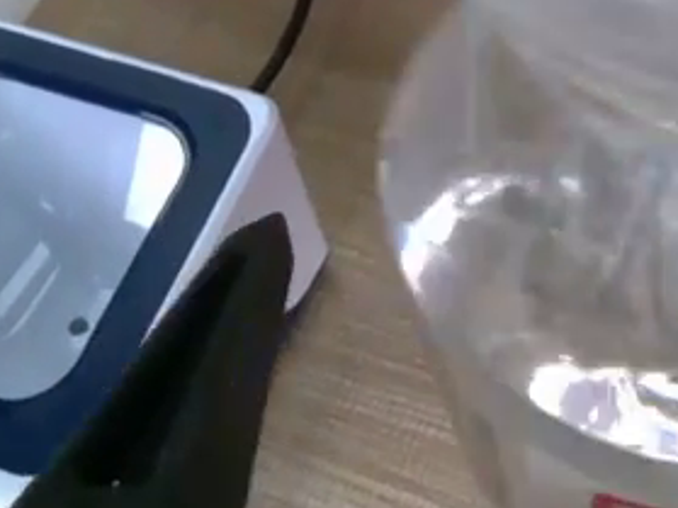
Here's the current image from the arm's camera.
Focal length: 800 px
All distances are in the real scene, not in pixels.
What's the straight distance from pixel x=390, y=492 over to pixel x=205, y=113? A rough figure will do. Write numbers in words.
eleven centimetres
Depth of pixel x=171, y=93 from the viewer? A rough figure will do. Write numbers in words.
twenty-one centimetres
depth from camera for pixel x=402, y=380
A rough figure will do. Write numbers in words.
twenty-two centimetres
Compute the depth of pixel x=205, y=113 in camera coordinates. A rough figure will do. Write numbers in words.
twenty-one centimetres
